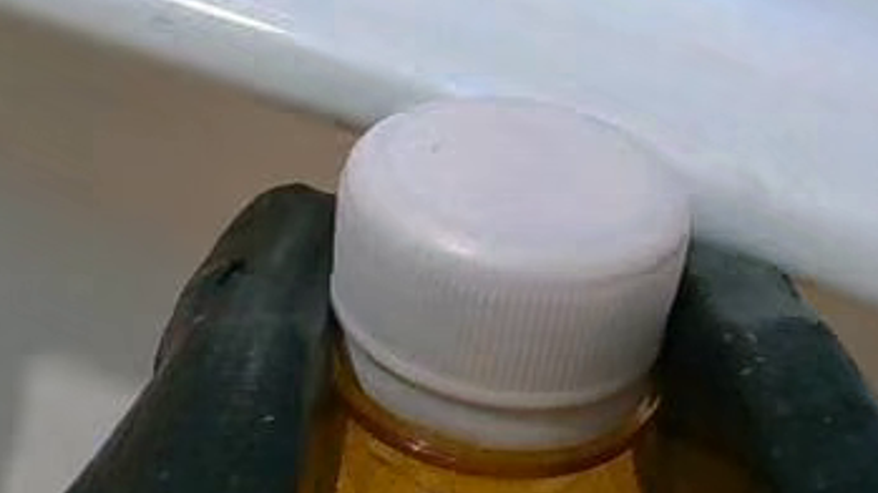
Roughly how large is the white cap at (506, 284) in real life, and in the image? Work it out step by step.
Actual size ≈ 3.0 cm
Endpoints: (491, 446), (524, 100)
Apparent size = √((524 - 491)² + (446 - 100)²) = 348 px
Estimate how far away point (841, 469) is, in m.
0.062
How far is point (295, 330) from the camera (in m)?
0.073
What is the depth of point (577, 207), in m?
0.077
